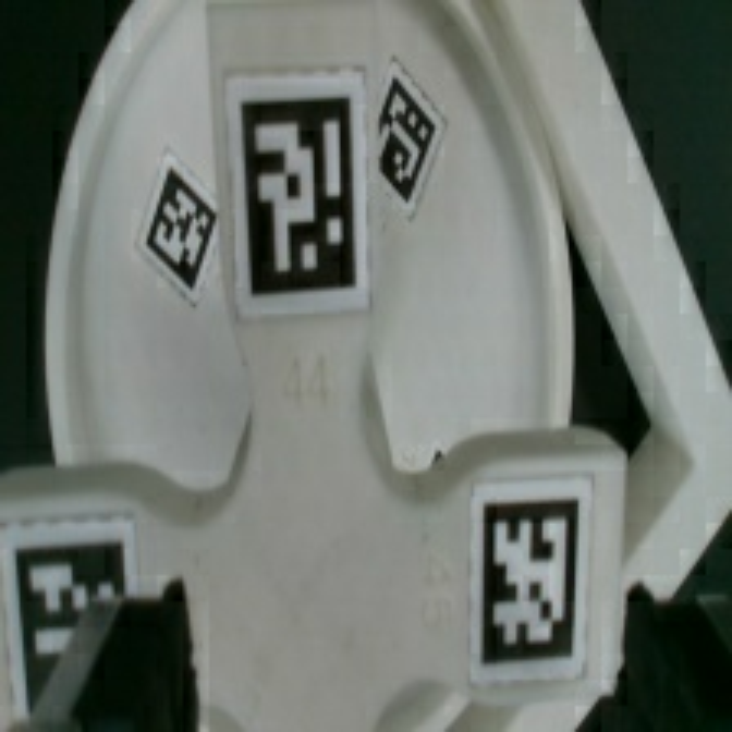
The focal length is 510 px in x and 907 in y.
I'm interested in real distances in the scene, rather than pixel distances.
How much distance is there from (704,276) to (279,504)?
0.204m

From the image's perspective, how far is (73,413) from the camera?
0.196 metres

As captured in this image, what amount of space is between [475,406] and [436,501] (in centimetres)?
11.8

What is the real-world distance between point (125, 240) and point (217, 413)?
0.051m

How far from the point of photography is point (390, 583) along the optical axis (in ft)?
0.345

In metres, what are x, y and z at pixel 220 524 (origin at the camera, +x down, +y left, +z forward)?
(0.018, 0.029, 0.101)

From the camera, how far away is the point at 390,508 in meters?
0.104

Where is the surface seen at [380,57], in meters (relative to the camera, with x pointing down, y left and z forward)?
(-0.066, -0.004, 0.199)

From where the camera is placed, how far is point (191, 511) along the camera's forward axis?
102 mm

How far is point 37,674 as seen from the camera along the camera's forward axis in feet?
0.329

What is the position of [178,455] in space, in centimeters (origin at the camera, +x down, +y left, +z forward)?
(2.2, 7.9, 21.3)

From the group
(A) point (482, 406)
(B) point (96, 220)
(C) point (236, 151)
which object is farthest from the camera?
(A) point (482, 406)

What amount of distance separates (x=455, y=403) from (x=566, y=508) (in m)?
0.111

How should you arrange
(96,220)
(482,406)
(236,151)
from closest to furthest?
(236,151), (96,220), (482,406)

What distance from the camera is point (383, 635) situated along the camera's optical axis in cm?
10.6

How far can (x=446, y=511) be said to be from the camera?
0.344 feet

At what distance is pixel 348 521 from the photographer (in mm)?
103

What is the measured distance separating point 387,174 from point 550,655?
12.6cm

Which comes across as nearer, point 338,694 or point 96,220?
point 338,694

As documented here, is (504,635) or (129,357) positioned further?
(129,357)

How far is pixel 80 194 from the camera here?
18.6 cm

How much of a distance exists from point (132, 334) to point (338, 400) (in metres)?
0.137

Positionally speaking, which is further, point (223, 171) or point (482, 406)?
point (482, 406)
